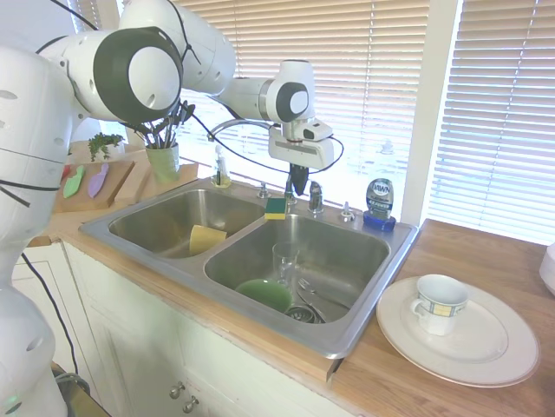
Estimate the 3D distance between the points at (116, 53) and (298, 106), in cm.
44.5
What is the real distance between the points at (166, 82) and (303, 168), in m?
0.53
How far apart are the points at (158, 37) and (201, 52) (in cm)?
10.8
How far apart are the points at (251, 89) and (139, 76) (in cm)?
40.0
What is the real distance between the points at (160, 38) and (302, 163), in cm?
52.4
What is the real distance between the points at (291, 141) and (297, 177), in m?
0.11
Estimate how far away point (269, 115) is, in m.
0.73
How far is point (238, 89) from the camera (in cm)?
75.6
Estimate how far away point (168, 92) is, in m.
0.40
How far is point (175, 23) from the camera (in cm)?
45.7
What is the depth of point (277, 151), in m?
0.92
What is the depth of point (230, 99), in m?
0.75
